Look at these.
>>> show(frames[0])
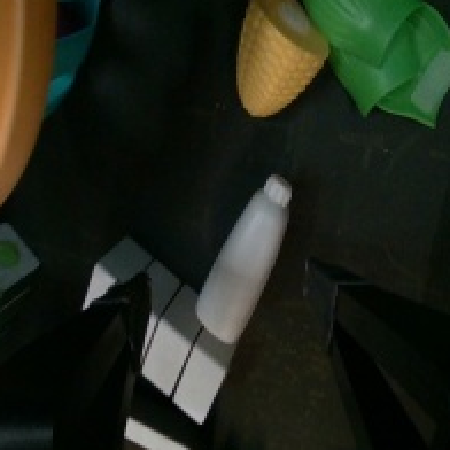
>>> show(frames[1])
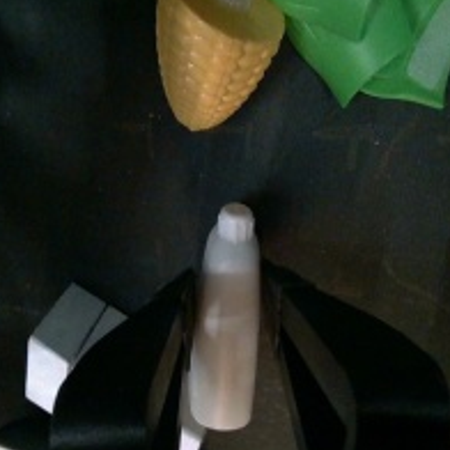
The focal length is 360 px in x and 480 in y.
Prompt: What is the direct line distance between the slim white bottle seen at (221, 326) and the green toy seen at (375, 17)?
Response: 9.0 centimetres or so.

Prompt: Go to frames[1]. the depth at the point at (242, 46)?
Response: Roughly 10.3 centimetres from the viewpoint.

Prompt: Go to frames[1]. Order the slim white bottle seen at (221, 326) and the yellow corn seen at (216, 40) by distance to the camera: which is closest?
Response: The nearer one is the yellow corn.

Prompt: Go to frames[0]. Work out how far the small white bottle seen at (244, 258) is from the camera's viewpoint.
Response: Estimated at 17.6 centimetres.

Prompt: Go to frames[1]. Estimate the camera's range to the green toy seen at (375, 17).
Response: Its depth is about 10.9 centimetres.

